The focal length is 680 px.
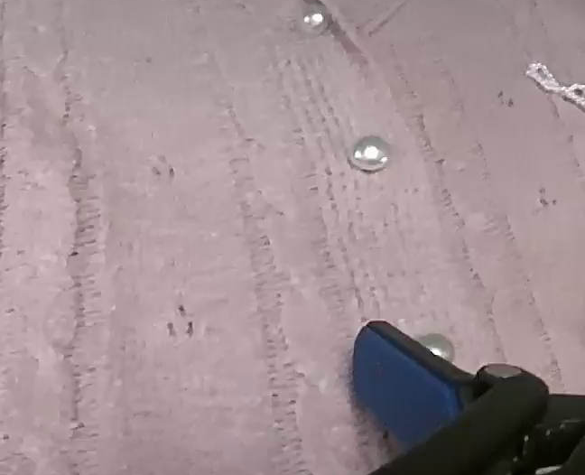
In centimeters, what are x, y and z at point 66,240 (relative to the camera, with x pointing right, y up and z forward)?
(-5.7, -0.1, 16.6)

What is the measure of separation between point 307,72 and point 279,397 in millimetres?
119

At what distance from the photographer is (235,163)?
0.198 meters

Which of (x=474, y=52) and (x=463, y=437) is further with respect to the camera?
(x=474, y=52)

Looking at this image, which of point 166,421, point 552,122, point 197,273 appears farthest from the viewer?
point 552,122

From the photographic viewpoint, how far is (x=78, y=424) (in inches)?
5.47

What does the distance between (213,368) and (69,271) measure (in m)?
0.044

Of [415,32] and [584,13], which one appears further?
[584,13]

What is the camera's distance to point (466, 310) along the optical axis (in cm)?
18.6

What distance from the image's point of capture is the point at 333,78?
0.231 m

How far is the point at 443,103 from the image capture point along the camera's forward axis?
0.789 feet

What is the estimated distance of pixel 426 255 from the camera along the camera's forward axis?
0.637 ft

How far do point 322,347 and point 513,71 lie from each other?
0.160 metres

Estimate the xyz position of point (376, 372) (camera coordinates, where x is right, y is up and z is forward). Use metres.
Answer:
(0.019, -0.029, 0.143)

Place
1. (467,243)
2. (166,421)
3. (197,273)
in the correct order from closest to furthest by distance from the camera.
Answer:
(166,421) → (197,273) → (467,243)

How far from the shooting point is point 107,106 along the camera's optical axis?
19.9 centimetres

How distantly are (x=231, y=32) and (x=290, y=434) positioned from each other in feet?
0.481

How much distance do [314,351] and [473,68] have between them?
14.9cm

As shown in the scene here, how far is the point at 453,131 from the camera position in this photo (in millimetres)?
232

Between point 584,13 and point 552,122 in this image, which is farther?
point 584,13

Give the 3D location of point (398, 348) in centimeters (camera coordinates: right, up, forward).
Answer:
(2.2, -2.2, 13.5)

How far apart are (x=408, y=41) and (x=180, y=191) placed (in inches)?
4.86

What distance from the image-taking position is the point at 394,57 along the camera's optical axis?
249 millimetres
